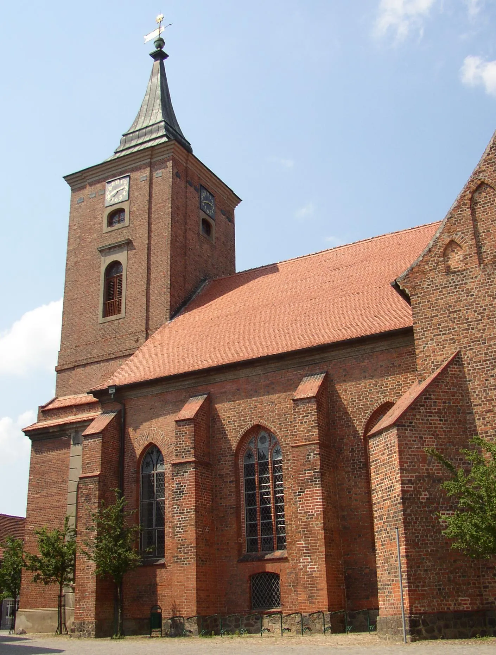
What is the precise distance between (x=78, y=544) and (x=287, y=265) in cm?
1068

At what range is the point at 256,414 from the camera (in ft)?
60.1

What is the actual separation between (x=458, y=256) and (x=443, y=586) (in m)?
6.65

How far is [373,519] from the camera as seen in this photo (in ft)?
51.2

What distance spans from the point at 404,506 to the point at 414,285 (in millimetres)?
4905

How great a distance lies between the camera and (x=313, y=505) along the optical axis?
1603 centimetres

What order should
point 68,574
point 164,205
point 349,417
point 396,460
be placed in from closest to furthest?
1. point 396,460
2. point 349,417
3. point 68,574
4. point 164,205

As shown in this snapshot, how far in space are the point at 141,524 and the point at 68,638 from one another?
328cm

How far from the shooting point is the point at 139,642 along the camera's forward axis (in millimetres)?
15805

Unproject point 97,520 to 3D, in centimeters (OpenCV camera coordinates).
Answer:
(-390, 499, 1873)

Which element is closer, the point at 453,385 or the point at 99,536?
the point at 453,385

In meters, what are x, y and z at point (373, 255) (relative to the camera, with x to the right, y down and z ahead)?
(3.73, -2.14, 21.53)

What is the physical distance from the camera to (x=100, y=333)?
25.2m

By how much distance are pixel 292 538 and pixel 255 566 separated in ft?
4.13

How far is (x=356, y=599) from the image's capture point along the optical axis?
15.7 metres

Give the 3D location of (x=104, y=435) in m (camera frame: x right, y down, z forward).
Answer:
(-3.96, 2.99, 19.98)

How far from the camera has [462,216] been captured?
15.4 m

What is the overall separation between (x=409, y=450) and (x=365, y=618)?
4.36 m

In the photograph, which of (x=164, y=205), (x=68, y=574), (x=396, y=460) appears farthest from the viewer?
(x=164, y=205)

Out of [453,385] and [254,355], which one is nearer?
[453,385]

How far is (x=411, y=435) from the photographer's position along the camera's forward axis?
13.7m

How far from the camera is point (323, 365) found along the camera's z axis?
17.6 m

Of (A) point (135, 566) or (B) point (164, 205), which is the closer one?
(A) point (135, 566)
